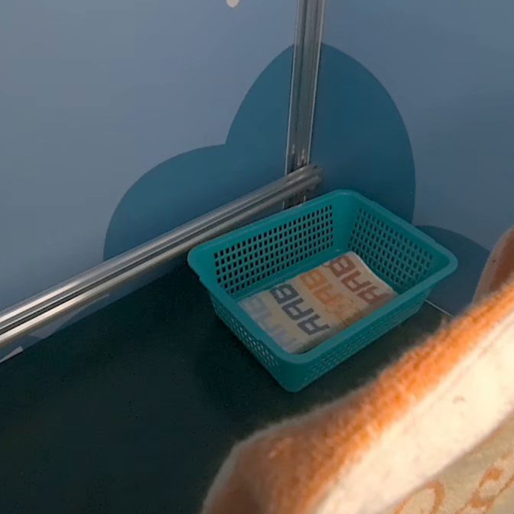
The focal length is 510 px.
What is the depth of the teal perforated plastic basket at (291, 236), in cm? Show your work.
True size: about 30.7 cm
Edge pixels: (231, 330), (400, 218)
Size in the image = sqrt((400 - 231)^2 + (330 - 218)^2) = 203 px
Depth = focal length * true size / size in the image = 510 * 30.7 / 203 = 77.1 cm
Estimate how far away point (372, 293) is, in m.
0.811
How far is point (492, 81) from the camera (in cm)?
70.3
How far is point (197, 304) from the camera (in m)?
0.777
